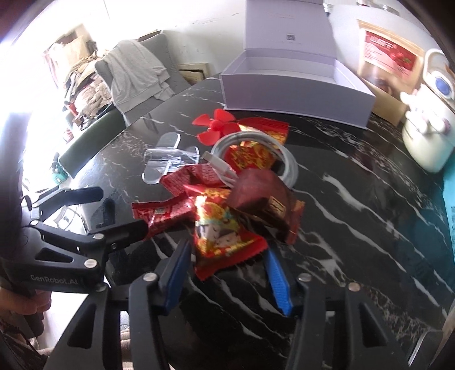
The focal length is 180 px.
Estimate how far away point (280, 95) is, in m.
0.20
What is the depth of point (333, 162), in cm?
16.4
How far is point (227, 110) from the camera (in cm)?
24.3
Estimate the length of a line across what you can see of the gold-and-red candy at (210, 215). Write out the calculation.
Actual span ≈ 6.2 cm
Endpoints: (196, 185), (234, 264)
Span in the image = √((234 - 196)² + (264 - 185)²) = 88 px
